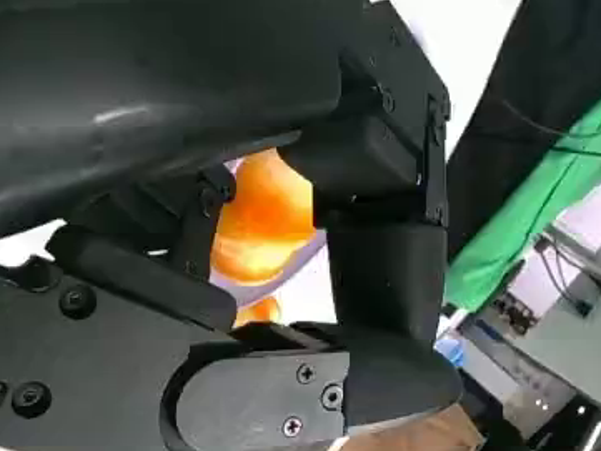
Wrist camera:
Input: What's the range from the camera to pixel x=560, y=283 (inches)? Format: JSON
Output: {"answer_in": 58.1}
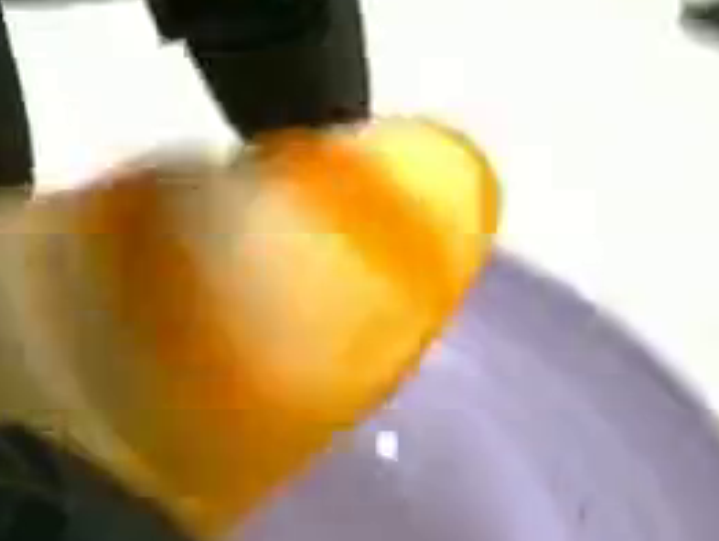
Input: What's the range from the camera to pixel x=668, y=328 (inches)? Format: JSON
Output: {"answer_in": 12.4}
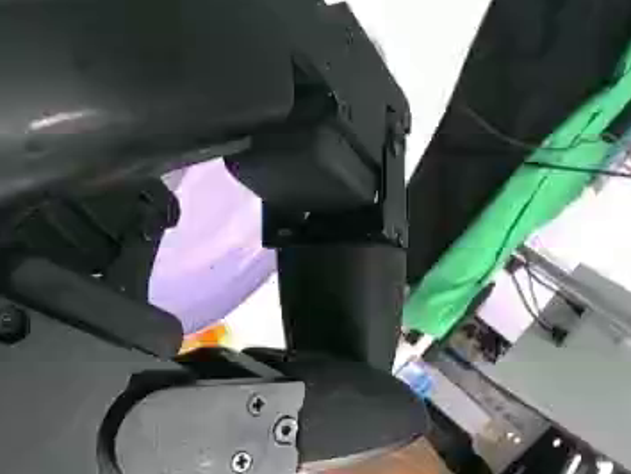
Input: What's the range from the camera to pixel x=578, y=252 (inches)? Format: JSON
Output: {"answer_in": 84.0}
